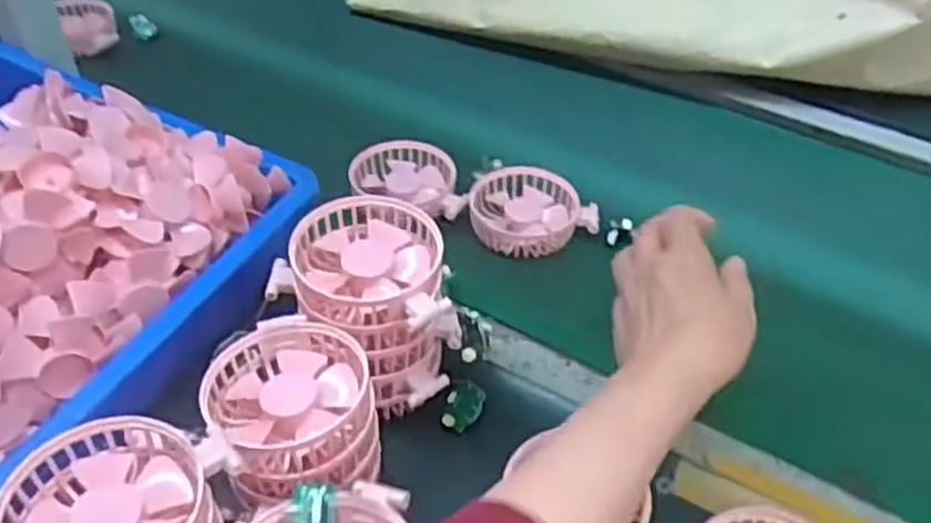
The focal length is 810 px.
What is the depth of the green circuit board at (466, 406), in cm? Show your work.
Edges: (474, 382), (453, 432)
Actual size ≈ 3.6 cm
Size in the image = √((474 - 453)² + (432 - 382)²) = 54 px
Depth = focal length · actual size / size in the image = 810 · 3.6 / 54 = 54.0 cm
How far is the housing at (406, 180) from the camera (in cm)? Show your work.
Edges: (348, 165), (467, 200)
Actual size ≈ 10.8 cm
Size in the image = √((467 - 348)² + (200 - 165)²) = 124 px
Depth = focal length · actual size / size in the image = 810 · 10.8 / 124 = 70.5 cm
